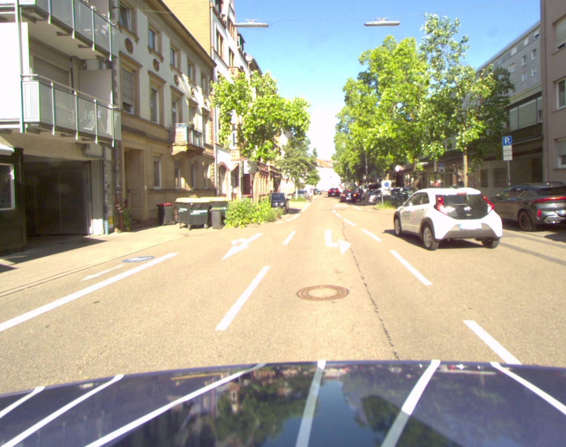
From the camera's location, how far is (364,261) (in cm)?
749

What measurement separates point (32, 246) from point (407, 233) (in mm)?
11914

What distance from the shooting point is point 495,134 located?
16497mm

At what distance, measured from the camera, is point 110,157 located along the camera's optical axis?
536 inches

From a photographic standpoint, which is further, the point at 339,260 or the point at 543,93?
the point at 543,93

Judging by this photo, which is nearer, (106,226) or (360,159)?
(106,226)

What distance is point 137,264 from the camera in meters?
9.28

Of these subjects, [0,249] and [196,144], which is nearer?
[0,249]

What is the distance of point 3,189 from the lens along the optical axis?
9.66 m

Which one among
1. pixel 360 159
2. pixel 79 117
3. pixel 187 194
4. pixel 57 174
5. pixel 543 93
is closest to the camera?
pixel 79 117

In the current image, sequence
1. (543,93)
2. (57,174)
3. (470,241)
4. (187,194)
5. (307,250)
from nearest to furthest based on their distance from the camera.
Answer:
(470,241) < (307,250) < (57,174) < (543,93) < (187,194)

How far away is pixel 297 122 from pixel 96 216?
9040 millimetres

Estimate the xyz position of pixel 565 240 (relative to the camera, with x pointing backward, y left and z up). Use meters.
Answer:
(-9.05, -8.30, -0.50)

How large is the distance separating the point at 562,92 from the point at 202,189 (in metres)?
20.9

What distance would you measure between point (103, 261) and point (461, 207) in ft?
29.9

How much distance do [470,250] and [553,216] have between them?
3.75m

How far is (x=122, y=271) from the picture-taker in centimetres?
845

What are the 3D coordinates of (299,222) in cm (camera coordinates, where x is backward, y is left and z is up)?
(-1774, -96, 12)

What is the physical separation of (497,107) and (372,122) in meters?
19.2

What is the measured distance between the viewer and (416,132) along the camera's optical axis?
21722 millimetres

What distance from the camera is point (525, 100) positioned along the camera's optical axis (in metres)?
19.1

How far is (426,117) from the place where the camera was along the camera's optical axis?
1741 centimetres

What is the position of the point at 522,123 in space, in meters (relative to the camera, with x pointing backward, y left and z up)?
(-20.04, -15.87, 6.60)
